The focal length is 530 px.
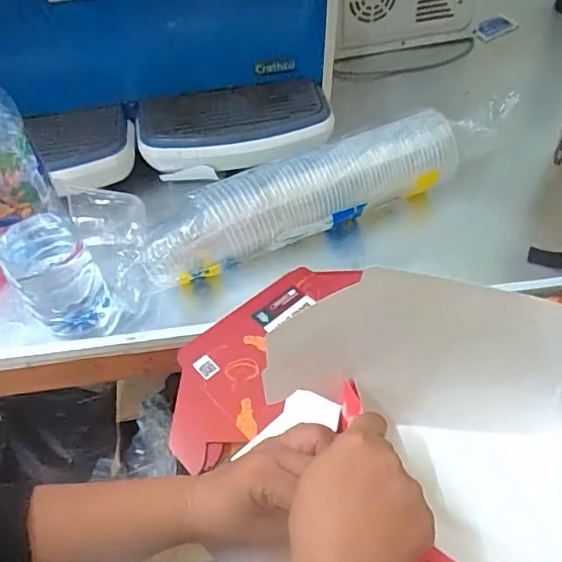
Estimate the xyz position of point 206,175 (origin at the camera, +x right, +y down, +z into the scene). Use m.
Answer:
(-0.099, -0.140, 0.720)

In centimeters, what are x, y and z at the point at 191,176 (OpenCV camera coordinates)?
(-11.9, -13.8, 71.9)

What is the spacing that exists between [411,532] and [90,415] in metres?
1.146

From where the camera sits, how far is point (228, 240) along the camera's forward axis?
1.999ft

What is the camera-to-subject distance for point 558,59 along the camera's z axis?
0.976 m

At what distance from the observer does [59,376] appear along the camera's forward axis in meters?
0.621

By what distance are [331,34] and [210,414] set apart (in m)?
0.483

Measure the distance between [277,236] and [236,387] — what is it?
19.0cm

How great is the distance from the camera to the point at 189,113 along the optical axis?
0.745 metres

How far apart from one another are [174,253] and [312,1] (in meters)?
0.481

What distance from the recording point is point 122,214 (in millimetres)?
674

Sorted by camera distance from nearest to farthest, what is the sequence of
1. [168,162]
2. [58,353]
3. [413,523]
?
[413,523], [58,353], [168,162]

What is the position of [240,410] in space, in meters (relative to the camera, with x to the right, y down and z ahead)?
(-0.040, 0.126, 0.507)

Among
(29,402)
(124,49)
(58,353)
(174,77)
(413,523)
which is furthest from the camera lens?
(29,402)

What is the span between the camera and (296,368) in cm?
38.9

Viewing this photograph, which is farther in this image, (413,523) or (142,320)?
(142,320)

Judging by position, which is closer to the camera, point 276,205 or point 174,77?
point 276,205

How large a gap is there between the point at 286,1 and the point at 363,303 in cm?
64.8

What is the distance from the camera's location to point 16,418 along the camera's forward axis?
1.283 m

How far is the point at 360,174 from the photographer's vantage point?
65.0 centimetres

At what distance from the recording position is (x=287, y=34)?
0.908 meters

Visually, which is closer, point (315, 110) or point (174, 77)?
point (315, 110)

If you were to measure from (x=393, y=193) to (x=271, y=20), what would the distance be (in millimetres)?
398
